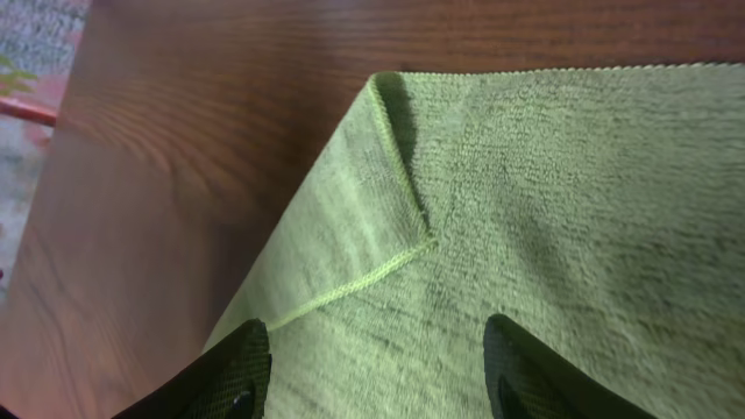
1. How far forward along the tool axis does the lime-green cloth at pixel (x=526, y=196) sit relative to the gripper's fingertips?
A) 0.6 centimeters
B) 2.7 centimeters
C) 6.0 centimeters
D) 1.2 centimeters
C
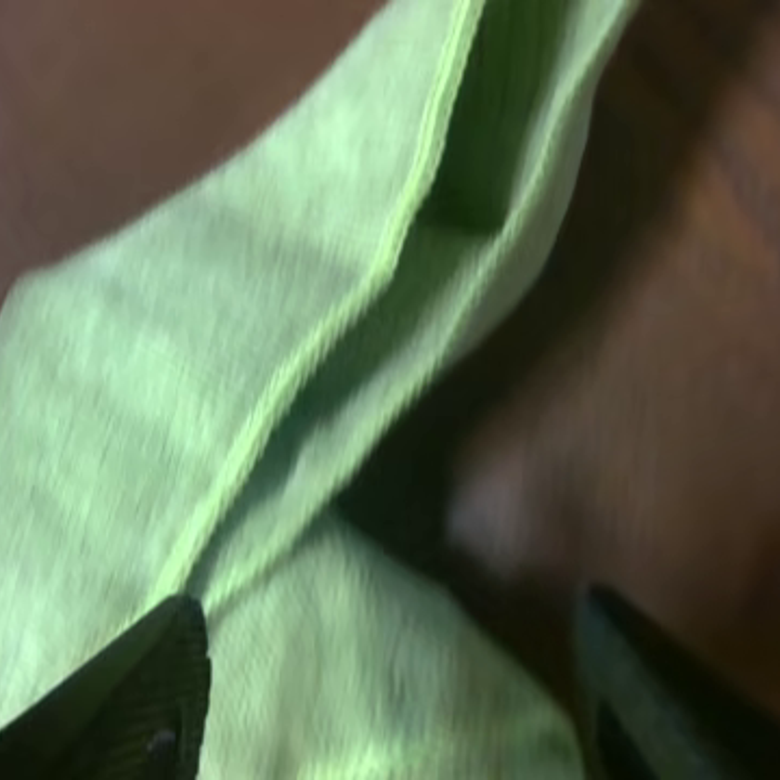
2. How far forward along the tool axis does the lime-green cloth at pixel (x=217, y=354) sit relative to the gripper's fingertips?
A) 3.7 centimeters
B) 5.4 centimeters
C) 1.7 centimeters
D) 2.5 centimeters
B
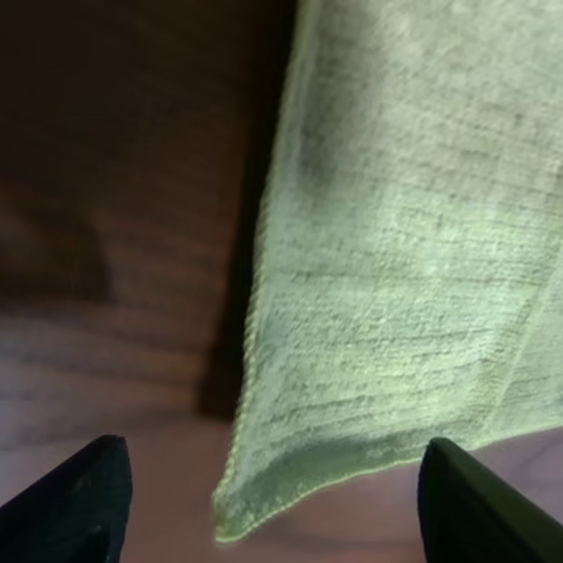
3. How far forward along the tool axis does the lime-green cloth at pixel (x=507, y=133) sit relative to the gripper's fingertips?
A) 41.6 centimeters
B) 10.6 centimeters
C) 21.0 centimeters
B
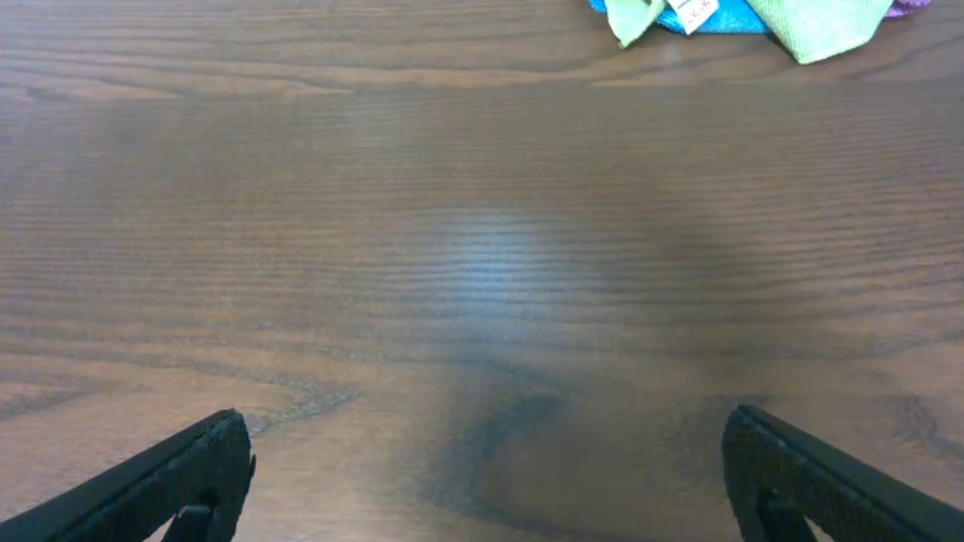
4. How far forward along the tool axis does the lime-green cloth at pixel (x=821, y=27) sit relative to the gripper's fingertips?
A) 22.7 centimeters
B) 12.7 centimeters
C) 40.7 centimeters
A
